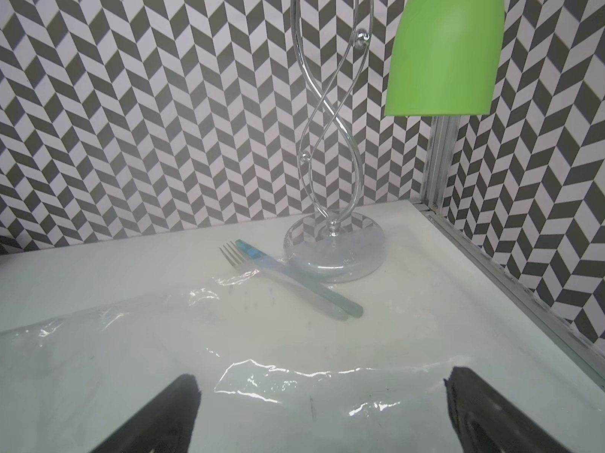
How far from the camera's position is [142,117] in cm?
37.6

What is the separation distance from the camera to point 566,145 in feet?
0.98

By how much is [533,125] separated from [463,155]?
12.4cm

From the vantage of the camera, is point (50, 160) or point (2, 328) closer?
point (2, 328)

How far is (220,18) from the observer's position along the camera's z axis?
342 millimetres

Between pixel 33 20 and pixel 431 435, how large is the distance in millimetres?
585

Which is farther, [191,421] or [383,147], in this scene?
[383,147]

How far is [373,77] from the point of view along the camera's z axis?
413mm

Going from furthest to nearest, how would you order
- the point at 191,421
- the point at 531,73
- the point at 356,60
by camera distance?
1. the point at 356,60
2. the point at 531,73
3. the point at 191,421

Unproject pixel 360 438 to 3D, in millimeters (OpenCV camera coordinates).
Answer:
(42, 145, 185)

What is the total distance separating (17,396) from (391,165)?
55.8 cm

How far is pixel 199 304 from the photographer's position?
0.29 meters

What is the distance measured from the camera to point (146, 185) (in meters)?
0.42

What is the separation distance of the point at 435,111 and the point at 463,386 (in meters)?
0.18

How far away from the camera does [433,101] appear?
0.649 feet

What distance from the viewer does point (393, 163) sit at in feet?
1.59

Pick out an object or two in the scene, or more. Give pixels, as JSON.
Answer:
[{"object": "glass rack", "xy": [334, 251]}]

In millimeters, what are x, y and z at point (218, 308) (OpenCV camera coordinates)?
(-98, 89, 290)
